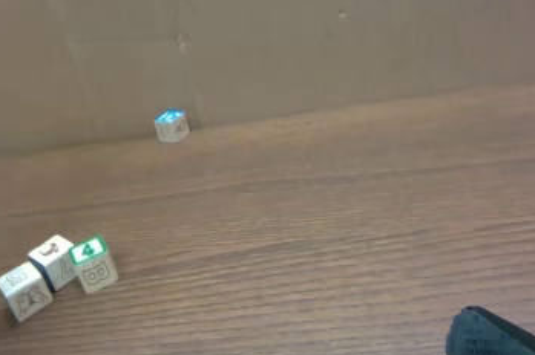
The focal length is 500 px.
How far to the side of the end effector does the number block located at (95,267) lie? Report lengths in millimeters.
Left: 95 millimeters
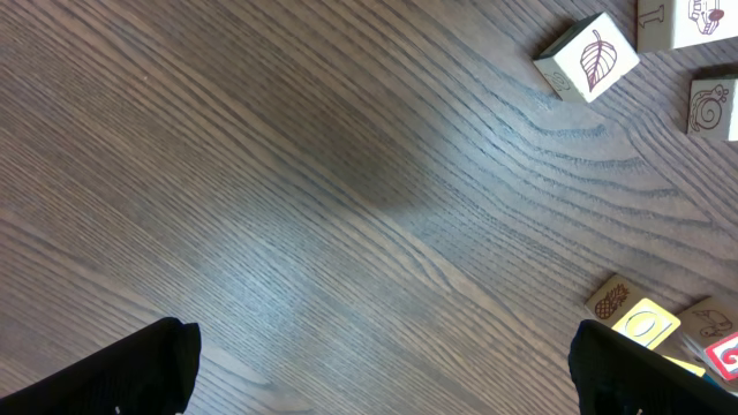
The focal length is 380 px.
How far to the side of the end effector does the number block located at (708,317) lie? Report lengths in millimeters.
Right: 212 millimeters
